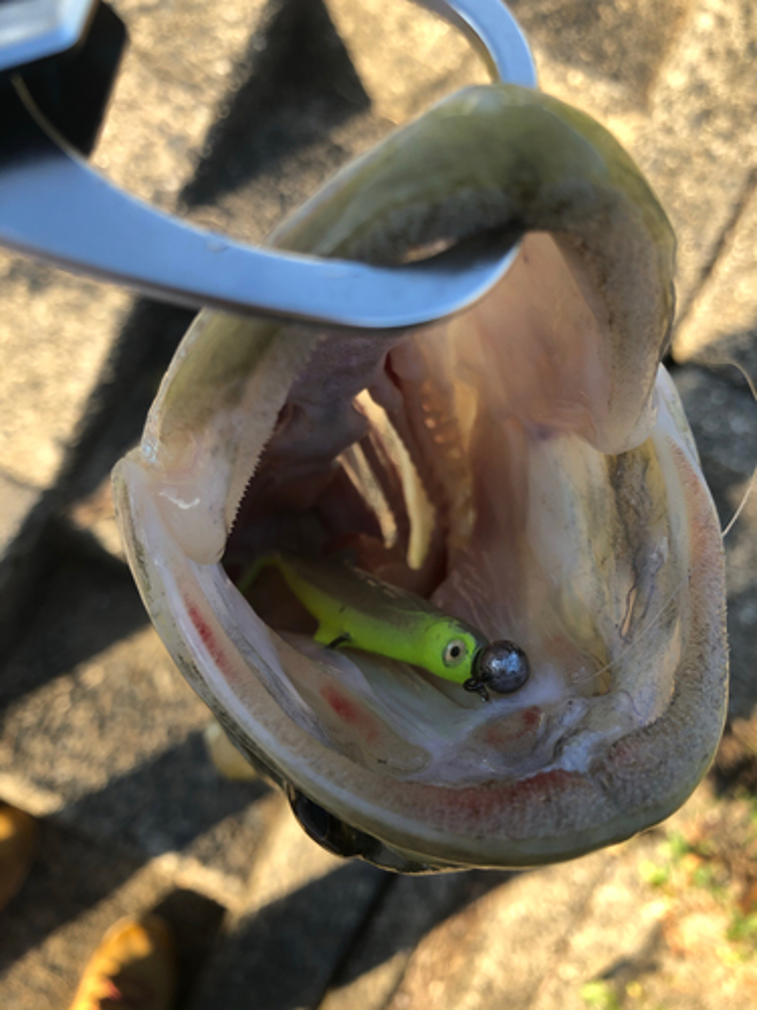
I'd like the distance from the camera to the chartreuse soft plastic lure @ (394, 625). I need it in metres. 0.212m
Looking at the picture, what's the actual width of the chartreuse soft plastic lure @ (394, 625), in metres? 0.012m
